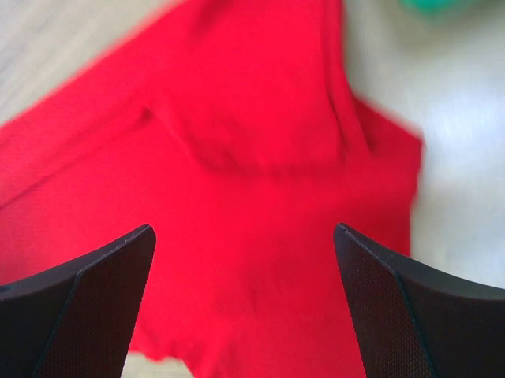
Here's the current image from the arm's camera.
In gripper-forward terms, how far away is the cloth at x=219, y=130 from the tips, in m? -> I'd say 0.134 m.
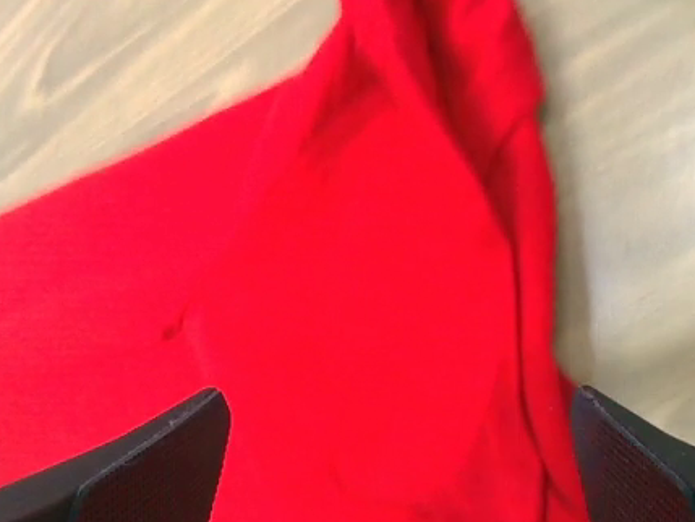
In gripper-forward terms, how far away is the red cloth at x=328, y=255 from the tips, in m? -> I'd say 0.117 m.
